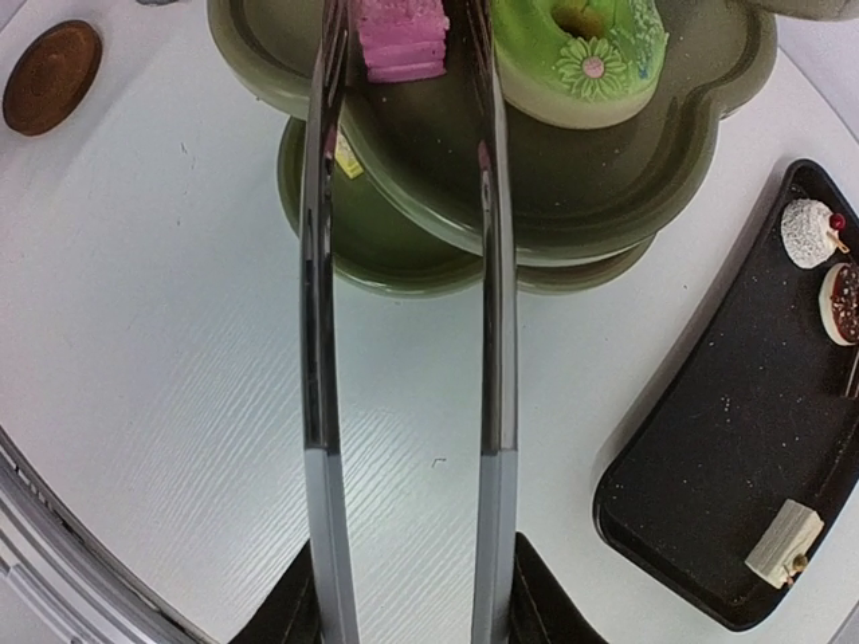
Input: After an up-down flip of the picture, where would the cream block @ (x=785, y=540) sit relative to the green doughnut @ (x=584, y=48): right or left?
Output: right
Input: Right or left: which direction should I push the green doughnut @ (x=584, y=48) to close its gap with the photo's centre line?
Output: left
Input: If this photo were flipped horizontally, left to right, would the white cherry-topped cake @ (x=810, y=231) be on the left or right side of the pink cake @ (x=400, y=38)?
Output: left
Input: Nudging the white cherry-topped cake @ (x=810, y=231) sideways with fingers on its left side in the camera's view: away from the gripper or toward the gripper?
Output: away from the gripper
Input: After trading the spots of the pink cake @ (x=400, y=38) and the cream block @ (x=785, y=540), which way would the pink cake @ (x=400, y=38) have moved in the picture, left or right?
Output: right
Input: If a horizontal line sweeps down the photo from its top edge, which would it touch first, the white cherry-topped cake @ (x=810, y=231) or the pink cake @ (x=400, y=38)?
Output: the pink cake
